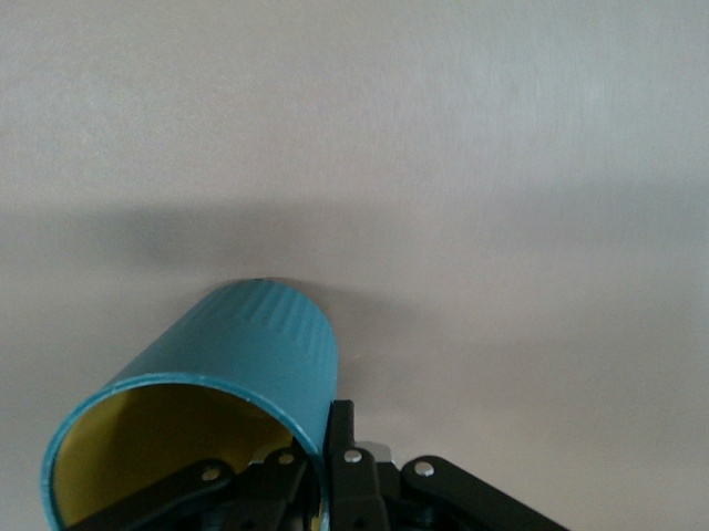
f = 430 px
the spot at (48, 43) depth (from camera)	18.3cm
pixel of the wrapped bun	not found
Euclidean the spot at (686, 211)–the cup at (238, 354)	21.2cm
